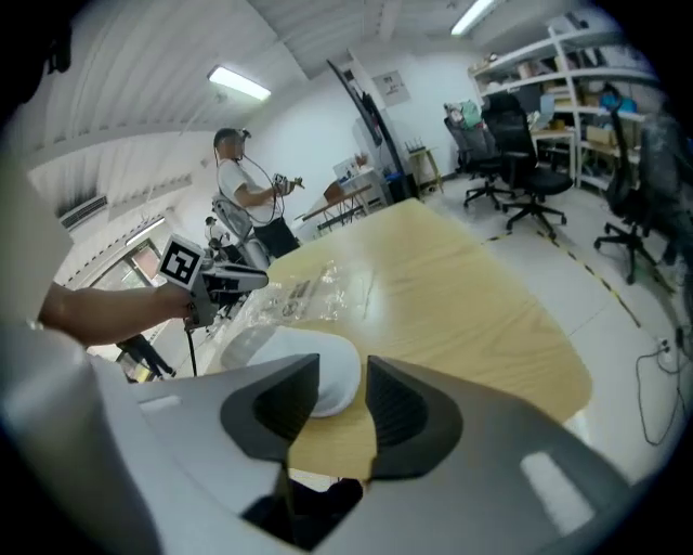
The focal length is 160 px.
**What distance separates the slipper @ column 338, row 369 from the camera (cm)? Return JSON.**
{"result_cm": 17.6}

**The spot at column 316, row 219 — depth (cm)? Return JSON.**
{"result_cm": 339.6}

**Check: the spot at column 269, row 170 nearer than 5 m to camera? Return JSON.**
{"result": true}

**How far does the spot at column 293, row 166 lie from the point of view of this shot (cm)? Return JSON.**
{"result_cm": 284.7}

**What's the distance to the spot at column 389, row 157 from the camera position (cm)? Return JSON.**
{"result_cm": 217.1}

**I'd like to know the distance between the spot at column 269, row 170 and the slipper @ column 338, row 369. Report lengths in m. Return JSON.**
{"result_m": 3.869}

